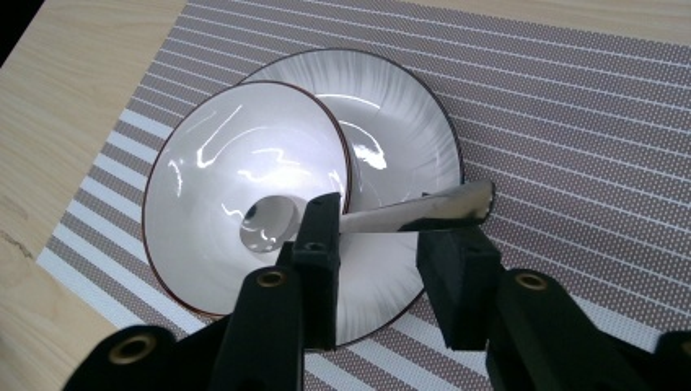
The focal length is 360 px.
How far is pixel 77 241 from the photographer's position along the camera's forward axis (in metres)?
0.291

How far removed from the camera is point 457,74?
23.1 centimetres

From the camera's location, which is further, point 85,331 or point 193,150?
point 85,331

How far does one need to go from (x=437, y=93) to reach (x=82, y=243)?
30.2 centimetres

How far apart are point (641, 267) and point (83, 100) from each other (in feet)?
1.473

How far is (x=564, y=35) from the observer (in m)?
0.216

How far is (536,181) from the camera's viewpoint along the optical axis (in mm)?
198

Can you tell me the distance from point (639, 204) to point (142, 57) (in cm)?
39.5

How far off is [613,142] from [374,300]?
0.514 ft

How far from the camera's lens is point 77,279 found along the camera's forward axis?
28.0cm

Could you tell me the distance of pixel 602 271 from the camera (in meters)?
0.178

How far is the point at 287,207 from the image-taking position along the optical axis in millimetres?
201

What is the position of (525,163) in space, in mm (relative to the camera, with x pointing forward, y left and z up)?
(203, -104, 18)

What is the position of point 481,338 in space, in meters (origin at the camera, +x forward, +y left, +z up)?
(0.079, -0.031, -0.032)

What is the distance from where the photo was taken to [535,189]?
197mm

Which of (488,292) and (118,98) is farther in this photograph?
(118,98)

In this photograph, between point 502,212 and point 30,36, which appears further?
point 30,36

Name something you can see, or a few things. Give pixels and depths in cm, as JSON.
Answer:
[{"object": "plate", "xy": [408, 123], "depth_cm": 21.7}, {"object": "bowl", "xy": [246, 186], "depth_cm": 21.1}, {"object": "spoon", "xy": [269, 220], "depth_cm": 20.2}]
